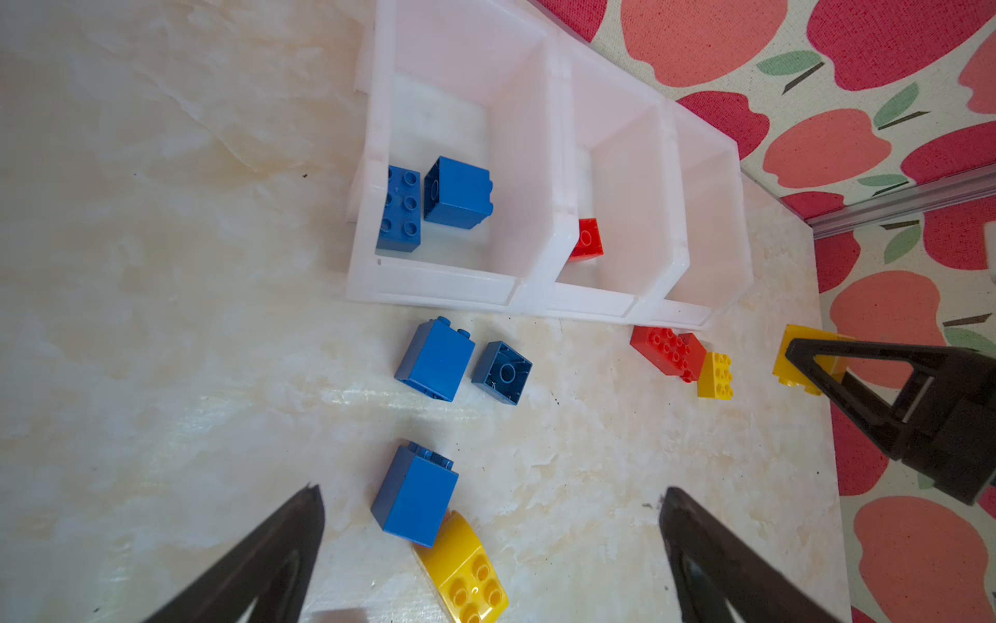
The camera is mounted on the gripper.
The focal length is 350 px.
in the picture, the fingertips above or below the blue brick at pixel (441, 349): below
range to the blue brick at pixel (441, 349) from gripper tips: 12 centimeters
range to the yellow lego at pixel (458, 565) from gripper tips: 13 centimeters
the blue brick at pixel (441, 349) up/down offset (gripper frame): down: 3 centimeters
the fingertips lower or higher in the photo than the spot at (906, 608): higher
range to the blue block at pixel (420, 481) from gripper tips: 12 centimeters
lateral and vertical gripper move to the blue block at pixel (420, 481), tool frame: left: 4 centimeters; down: 8 centimeters
